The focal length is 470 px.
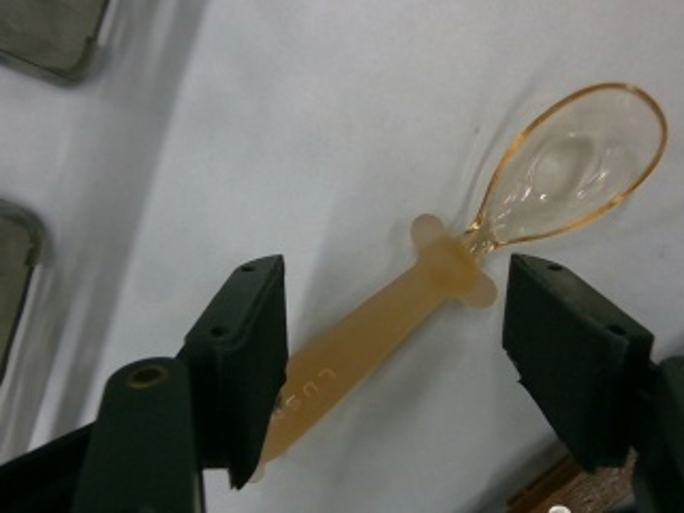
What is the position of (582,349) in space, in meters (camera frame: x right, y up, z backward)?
(0.037, -0.014, -0.070)

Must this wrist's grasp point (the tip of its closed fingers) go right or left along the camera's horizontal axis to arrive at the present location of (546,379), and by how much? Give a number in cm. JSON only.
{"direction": "right", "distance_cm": 2.2}

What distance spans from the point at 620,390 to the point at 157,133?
120 mm

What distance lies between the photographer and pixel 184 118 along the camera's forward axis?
0.125 meters

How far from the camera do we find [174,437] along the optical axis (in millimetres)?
54

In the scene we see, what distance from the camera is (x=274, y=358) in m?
0.088

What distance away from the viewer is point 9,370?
0.135 m

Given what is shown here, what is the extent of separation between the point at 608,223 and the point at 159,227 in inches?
4.64

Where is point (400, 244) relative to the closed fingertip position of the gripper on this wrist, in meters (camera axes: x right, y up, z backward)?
(0.001, 0.011, -0.008)

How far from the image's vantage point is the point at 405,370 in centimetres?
12.3

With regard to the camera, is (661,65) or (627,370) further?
(661,65)

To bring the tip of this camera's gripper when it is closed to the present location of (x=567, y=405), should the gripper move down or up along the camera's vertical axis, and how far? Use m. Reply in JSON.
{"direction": "down", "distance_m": 0.017}

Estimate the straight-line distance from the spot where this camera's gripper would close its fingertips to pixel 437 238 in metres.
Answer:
0.015

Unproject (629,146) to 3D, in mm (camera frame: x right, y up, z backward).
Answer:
(72, 27, -112)

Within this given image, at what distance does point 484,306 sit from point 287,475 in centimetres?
7.2

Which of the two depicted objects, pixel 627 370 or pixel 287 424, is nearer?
pixel 627 370

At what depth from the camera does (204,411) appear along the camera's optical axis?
0.223 ft

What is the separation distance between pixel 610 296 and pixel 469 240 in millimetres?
39

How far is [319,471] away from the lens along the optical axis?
12.9 cm

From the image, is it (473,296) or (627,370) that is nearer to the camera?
(627,370)

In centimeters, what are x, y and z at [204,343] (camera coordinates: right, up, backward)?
(-2.0, -1.2, -6.8)

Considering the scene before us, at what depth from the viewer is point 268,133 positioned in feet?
0.402

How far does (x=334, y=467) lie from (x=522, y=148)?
0.099 m

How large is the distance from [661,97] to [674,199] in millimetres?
25

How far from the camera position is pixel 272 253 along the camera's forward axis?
4.92 inches
